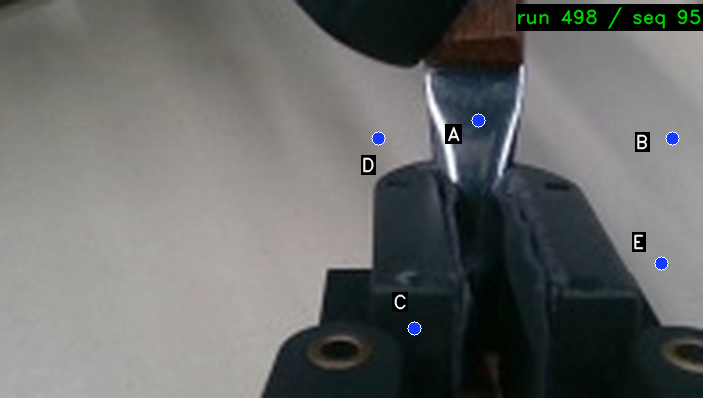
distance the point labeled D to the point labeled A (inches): 4.3
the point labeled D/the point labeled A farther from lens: point labeled D
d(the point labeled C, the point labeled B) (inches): 5.8
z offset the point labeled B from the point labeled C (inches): 4.8
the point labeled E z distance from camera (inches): 6.8
